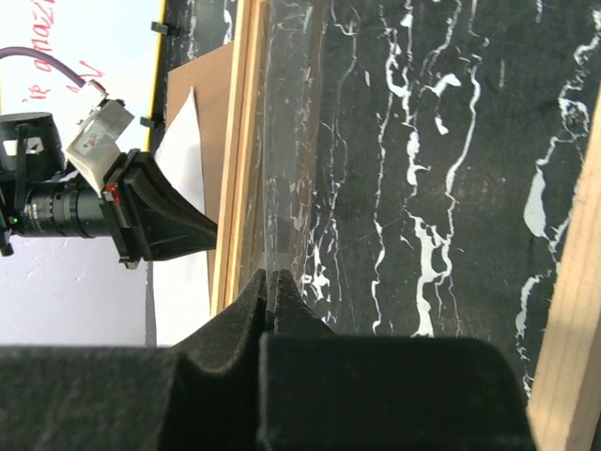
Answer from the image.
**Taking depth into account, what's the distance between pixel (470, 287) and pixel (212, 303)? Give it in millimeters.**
304 mm

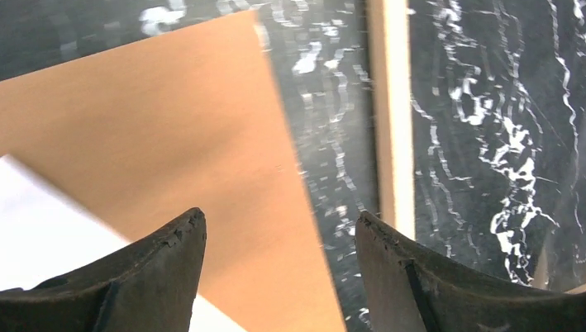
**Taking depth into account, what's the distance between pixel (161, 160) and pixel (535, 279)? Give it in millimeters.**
386 mm

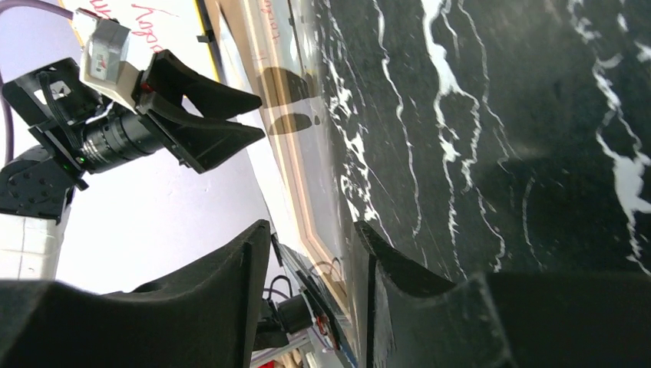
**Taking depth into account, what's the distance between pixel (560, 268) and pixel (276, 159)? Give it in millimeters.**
378 mm

